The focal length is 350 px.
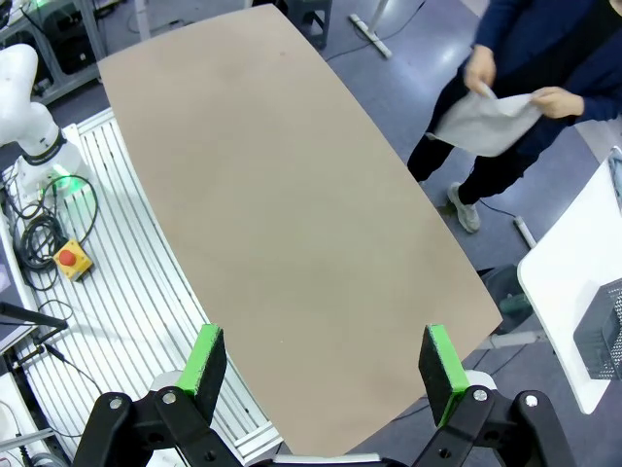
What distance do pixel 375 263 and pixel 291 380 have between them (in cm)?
31.3

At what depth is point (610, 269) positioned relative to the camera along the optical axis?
963 millimetres

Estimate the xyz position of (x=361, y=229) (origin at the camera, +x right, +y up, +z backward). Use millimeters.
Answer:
(110, 28, -793)

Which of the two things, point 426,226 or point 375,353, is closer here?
point 375,353

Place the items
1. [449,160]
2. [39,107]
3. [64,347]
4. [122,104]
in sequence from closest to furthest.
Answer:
[39,107], [64,347], [122,104], [449,160]

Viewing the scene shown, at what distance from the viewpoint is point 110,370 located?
2.329 feet

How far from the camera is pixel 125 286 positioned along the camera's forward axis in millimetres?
779

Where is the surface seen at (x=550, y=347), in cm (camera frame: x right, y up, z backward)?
(151.9, -67.7, -181.5)

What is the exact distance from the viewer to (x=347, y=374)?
68.8 cm

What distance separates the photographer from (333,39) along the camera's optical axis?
221.6cm

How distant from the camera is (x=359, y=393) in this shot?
0.679 meters

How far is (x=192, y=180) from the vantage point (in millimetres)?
749

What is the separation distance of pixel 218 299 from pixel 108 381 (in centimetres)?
37.4

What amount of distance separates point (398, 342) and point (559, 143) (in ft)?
9.158

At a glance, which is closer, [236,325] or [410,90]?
[236,325]

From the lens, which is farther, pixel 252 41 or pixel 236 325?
pixel 252 41

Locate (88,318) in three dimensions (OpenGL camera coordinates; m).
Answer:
(-0.554, -0.191, -0.736)

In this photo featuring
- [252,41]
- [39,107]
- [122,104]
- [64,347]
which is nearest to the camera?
[39,107]

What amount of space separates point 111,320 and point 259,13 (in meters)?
1.003

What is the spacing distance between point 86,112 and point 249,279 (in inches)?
68.99

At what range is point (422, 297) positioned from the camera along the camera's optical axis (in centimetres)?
77.3

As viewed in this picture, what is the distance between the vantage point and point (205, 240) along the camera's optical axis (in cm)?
71.5

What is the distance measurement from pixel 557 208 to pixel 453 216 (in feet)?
3.351
